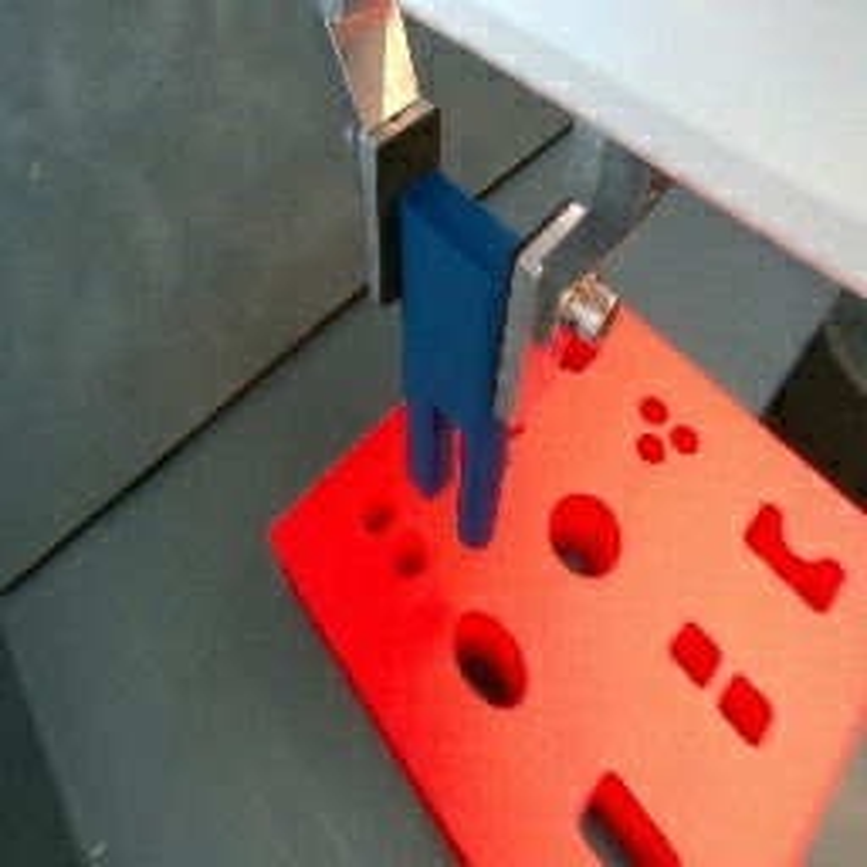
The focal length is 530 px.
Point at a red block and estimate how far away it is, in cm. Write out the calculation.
Position in the image: (530, 685)
Edge pixels: (401, 757), (834, 492)
Size in pixels = sqrt((834 - 401)**2 + (757 - 492)**2) = 508 px
Physical size ~ 24.0 cm
Distance = focal length * physical size / size in pixels = 530 * 24.0 / 508 = 25.0 cm
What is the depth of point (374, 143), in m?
0.124
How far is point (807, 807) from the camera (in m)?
0.211
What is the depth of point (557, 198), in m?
0.453
